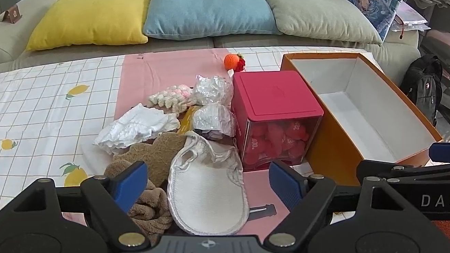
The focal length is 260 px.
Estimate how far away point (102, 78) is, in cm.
60.0
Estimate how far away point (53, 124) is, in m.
0.473
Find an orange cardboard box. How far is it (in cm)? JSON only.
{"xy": [369, 120], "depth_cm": 49.7}
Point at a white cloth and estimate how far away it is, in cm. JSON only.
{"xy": [205, 188], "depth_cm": 35.3}
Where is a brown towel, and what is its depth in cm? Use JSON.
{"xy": [150, 213], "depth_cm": 29.5}
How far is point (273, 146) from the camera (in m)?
0.383
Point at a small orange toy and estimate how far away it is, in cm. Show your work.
Location: (234, 63)
Edge pixels: (224, 62), (245, 62)
Size in pixels = 245 - 224 = 21 px
True size ≈ 5.1 cm
Distance = focal length * true size / size in pixels = 260 * 5.1 / 21 = 63.1 cm
